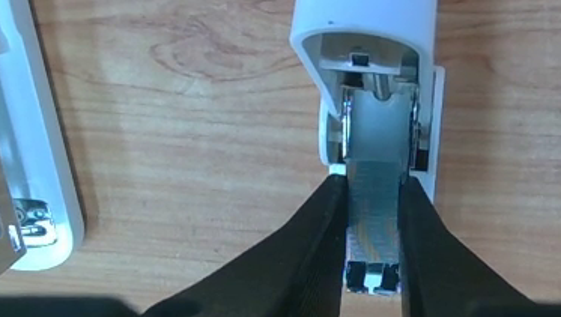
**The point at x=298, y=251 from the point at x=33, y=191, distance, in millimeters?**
About 112 mm.

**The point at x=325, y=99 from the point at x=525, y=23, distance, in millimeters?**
About 56 mm.

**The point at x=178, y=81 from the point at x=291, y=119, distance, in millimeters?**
About 31 mm.

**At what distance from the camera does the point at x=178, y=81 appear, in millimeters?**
About 178 mm.

